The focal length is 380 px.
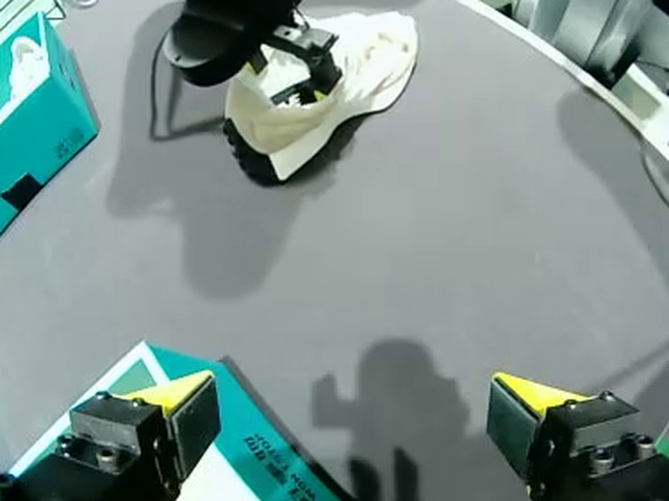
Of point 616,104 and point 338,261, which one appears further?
point 616,104

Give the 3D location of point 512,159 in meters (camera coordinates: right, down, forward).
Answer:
(0.208, -0.107, 0.399)

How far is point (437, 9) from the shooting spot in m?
0.519

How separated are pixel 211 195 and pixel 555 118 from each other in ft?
1.470

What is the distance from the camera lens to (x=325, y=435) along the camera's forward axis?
1.026ft

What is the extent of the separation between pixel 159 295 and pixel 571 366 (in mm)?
433

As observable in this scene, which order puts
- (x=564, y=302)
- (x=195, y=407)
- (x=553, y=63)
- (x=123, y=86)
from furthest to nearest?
(x=123, y=86) > (x=553, y=63) > (x=564, y=302) > (x=195, y=407)

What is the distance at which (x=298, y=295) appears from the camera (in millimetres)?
363

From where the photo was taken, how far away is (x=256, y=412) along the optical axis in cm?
31.2

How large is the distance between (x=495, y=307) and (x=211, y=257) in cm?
29.3

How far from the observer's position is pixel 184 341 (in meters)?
0.355

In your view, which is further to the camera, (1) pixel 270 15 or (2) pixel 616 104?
(2) pixel 616 104

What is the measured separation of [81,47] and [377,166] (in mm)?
719

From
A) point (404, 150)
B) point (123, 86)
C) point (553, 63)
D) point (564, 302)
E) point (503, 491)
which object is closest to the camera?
point (503, 491)

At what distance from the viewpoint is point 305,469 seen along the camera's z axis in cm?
28.6

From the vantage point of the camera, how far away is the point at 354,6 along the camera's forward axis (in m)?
0.532

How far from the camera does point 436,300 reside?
349mm

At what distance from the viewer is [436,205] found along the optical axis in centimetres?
38.5

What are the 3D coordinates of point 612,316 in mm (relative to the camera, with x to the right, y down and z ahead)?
(297, 73, 321)

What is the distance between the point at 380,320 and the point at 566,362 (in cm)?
19.4

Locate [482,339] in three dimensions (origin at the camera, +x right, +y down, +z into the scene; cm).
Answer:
(13.8, 8.5, 33.1)

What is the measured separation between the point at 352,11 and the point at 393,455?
61.6cm

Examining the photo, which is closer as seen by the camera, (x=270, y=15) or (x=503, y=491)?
(x=270, y=15)
